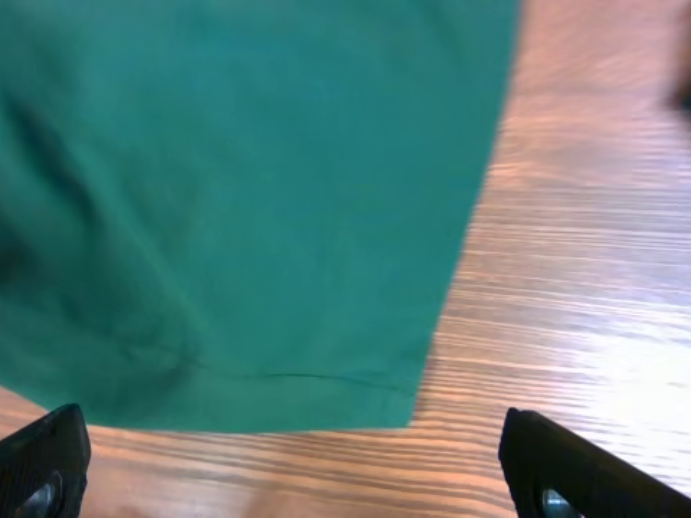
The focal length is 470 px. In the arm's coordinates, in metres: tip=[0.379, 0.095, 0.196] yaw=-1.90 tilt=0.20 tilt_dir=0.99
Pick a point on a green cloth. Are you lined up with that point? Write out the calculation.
Green cloth: at (167, 177)
Spot straight below the gripper: (371, 191)
Offset right in the picture ≈ -0.131 m
Offset up in the picture ≈ 0.004 m
Picture right, in the arm's axes = (cos(yaw), sin(yaw)) = (cos(-1.90), sin(-1.90)) = (-0.323, -0.946)
Picture up, in the arm's axes = (-sin(yaw), cos(yaw)) = (0.946, -0.323)
Move = offset right × picture right + offset up × picture up = -0.131 × (-0.323, -0.946) + 0.004 × (0.946, -0.323) = (0.046, 0.123) m
New position = tip + move = (0.379, 0.095) + (0.046, 0.123) = (0.425, 0.218) m
Length of the move = √(0.046² + 0.123²) = 0.131 m
Lined up (within 0.02 m)? 0.131 ≥ 0.02, so no
